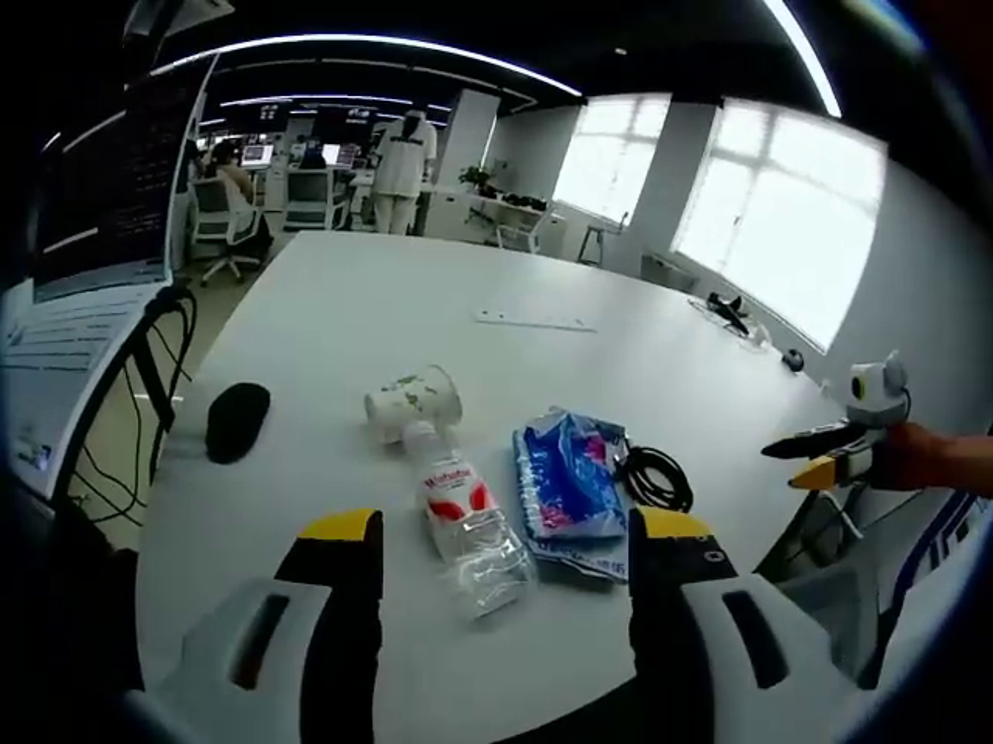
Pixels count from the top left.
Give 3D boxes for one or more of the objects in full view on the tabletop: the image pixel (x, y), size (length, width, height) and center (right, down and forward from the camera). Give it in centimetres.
1. clear plastic bottle: [491, 568], [17.0, 4.7, 5.6], [-3.8, 11.1, 24.2] cm
2. white paper cup: [427, 394], [8.7, 4.8, 6.3], [-8.5, 4.3, 31.4] cm

